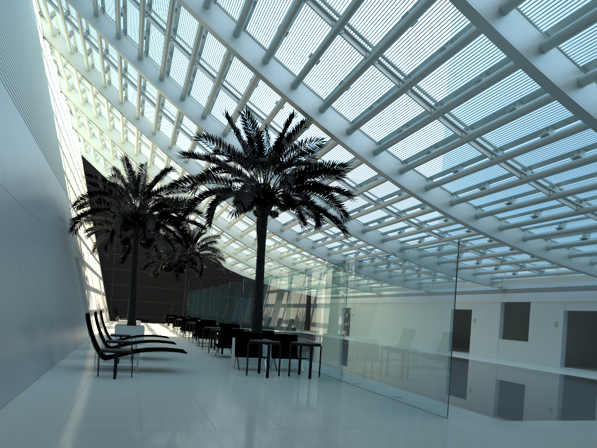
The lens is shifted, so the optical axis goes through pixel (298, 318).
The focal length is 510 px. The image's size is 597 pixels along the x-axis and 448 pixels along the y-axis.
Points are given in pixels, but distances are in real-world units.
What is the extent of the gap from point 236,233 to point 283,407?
25.3 meters

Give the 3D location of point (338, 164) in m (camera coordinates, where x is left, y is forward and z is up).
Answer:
(-1.08, 13.71, 4.15)

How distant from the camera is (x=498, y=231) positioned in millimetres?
15826

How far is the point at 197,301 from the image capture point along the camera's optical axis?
107ft

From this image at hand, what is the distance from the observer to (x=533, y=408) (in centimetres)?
927

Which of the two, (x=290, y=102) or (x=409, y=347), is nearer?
(x=409, y=347)

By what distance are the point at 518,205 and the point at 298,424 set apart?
34.5 ft

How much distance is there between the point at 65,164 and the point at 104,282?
1975 centimetres

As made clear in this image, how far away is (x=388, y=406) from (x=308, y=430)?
247cm

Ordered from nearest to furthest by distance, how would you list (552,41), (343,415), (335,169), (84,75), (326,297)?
1. (343,415)
2. (552,41)
3. (326,297)
4. (335,169)
5. (84,75)

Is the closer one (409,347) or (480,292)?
(409,347)

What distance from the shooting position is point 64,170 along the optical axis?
21.7 metres

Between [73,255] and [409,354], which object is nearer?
[409,354]

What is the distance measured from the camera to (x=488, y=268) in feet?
74.5

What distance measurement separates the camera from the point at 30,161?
1226 centimetres

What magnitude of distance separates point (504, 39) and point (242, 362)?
9048mm

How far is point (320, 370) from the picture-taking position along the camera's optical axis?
11.1 meters

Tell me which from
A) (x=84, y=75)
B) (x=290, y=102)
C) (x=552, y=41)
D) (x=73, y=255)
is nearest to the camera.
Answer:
(x=552, y=41)

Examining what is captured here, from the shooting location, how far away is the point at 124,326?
17.8m

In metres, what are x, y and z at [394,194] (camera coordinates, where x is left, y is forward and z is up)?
(-3.24, 17.19, 4.19)

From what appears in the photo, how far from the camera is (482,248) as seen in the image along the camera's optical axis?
19421 mm

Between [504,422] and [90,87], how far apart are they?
25.4 meters

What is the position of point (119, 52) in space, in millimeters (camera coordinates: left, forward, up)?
(6321, 17980, 9399)
